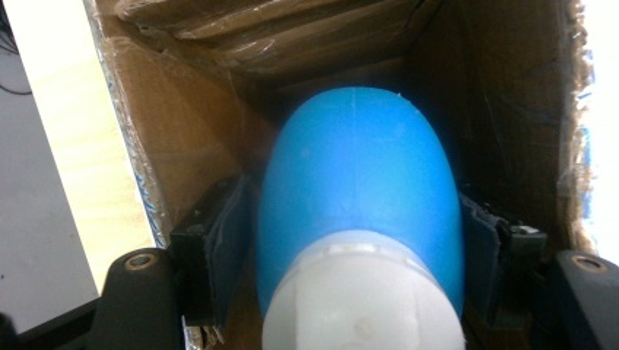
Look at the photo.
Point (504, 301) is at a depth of 7.0 cm.
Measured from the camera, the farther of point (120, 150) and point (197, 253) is point (120, 150).
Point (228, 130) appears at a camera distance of 13.1 cm.
